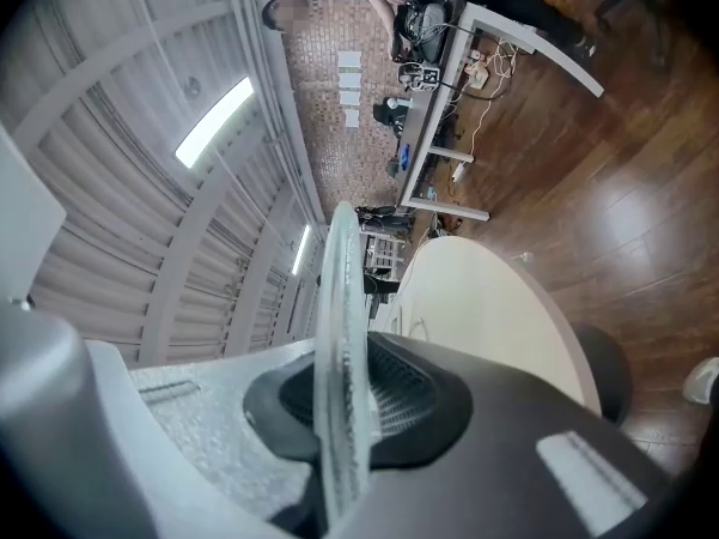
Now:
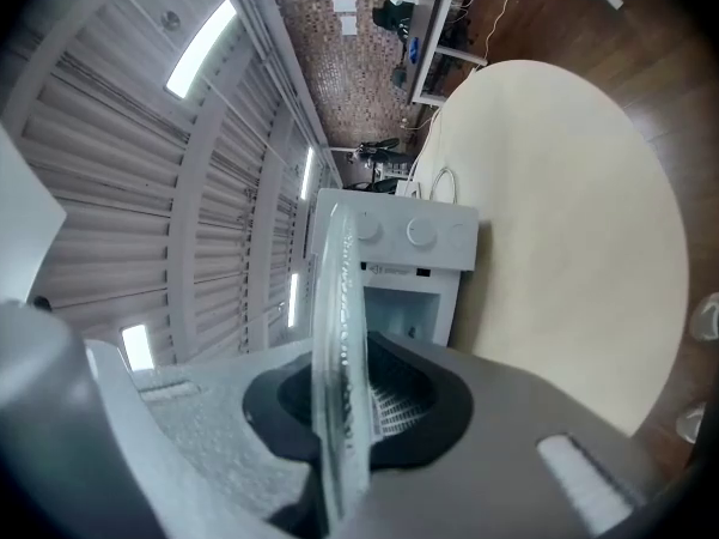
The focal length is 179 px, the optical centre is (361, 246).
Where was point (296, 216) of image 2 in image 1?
[285, 288]
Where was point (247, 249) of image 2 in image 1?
[229, 319]
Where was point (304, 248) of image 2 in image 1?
[289, 322]
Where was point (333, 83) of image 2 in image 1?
[334, 169]
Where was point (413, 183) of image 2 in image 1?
[394, 308]
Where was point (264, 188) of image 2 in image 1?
[257, 260]
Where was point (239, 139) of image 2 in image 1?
[240, 210]
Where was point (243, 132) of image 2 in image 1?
[245, 204]
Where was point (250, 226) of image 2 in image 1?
[236, 296]
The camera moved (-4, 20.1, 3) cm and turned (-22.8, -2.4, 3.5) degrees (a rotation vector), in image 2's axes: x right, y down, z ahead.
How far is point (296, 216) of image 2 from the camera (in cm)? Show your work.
In image 1: (285, 288)
Lens distortion: small
Without the rotation = (285, 288) rotated by (22.8, 2.4, -3.5) degrees = (295, 220)
Disparity in y = 220 - 216 = 4 px, too small to triangulate
Estimated depth: about 468.6 cm
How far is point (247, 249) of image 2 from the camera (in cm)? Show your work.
In image 1: (229, 319)
Lens distortion: too large to triangulate
Estimated depth: about 277.8 cm
